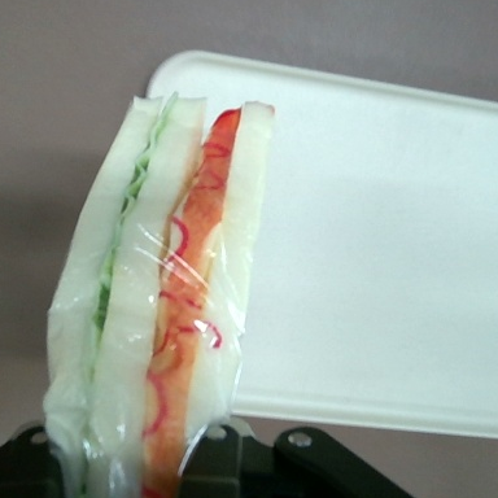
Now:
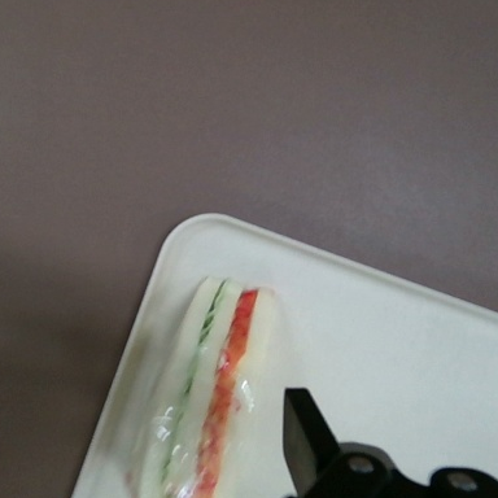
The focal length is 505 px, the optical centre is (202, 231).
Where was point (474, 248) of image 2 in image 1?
[429, 40]
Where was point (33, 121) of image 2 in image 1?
out of view
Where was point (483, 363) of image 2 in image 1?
[446, 143]
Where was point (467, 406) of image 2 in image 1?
[436, 182]
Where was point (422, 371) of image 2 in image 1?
[396, 160]
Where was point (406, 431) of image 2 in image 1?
[388, 214]
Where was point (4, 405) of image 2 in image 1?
[35, 270]
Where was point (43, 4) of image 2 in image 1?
out of view
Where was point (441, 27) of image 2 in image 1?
out of view
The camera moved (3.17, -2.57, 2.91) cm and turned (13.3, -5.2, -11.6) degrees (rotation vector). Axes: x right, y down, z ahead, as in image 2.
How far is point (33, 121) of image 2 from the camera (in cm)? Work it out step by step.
In image 1: out of view, so can't triangulate
Depth by eye ≈ 34.3 cm
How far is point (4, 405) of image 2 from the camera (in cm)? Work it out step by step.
In image 1: (35, 270)
Lens distortion: small
With the camera's turn undone = (35, 270) rotated by (-13.3, 5.2, 11.6) degrees = (63, 358)
Shift in x = 63 − 4 = 59 px
Pixels from centre = 63 − 202 = -139 px
Depth = (focal length × move right − pixels from centre × move ahead) ÷ shift = (505 × 3.17 − (-139) × 2.91) ÷ 59 = (1600.85 − (-404.49)) ÷ 59 = 2005.34 ÷ 59 = 34.0 cm
